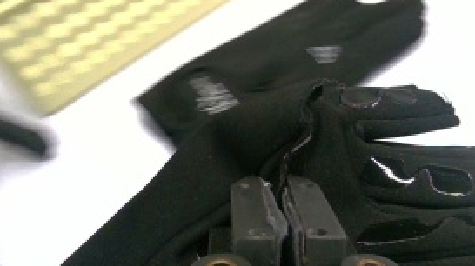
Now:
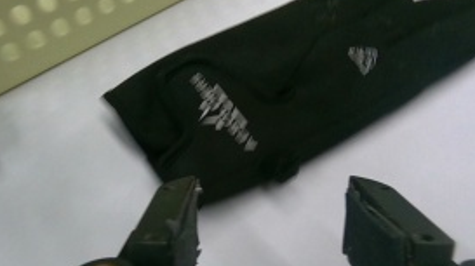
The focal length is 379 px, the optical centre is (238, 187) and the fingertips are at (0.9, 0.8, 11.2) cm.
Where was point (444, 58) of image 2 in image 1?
[387, 47]
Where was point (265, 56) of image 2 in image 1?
[250, 60]
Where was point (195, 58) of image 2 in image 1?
[199, 67]
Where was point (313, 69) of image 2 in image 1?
[286, 65]
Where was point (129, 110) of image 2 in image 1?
[154, 107]
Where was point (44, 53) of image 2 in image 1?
[87, 75]
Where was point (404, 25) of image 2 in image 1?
[355, 26]
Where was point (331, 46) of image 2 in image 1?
[299, 47]
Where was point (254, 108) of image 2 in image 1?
[242, 96]
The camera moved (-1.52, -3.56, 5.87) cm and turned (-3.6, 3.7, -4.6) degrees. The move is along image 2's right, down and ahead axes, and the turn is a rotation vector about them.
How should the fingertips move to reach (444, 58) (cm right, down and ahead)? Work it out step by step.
In image 1: (387, 47)
Lens distortion: small
With the camera's turn undone = (387, 47) rotated by (3.6, -3.7, 4.6) degrees = (374, 35)
Shift in x = 374 - 444 = -70 px
Pixels from centre = 374 - 238 = 136 px
Depth = (focal length · move right - pixels from centre · move ahead) / shift = (379 · (-1.52) - 136 · 5.87) / (-70) = (-576.08 - 798.32) / (-70) = -1374.4 / (-70) = 19.6 cm
Right of the camera = (x - centre x) · depth / focal length = (444 - 238) · 19.6 / 379 = 10.7 cm
Down from the camera = (y - centre y) · depth / focal length = (58 - 187) · 19.6 / 379 = -6.7 cm
Offset = (right, down, depth) - fingertips = (10.7, -6.7, 19.6) - (0.9, 0.8, 11.2) = (9.8, -7.5, 8.4) cm
Between the fingers? no
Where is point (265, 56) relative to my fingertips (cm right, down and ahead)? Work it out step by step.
In image 1: (250, 60)
Lens distortion: small
With the camera's turn undone = (250, 60) rotated by (3.6, -3.7, 4.6) degrees = (237, 33)
Shift in x = 237 - 265 = -28 px
Pixels from centre = 237 - 238 = -1 px
Depth = (focal length · move right - pixels from centre · move ahead) / shift = (379 · (-1.52) - (-1) · 5.87) / (-28) = (-576.08 - (-5.87)) / (-28) = -570.21 / (-28) = 20.4 cm
Right of the camera = (x - centre x) · depth / focal length = (265 - 238) · 20.4 / 379 = 1.5 cm
Down from the camera = (y - centre y) · depth / focal length = (56 - 187) · 20.4 / 379 = -7.1 cm
Offset = (right, down, depth) - fingertips = (1.5, -7.1, 20.4) - (0.9, 0.8, 11.2) = (0.6, -7.9, 9.2) cm
Between the fingers? no
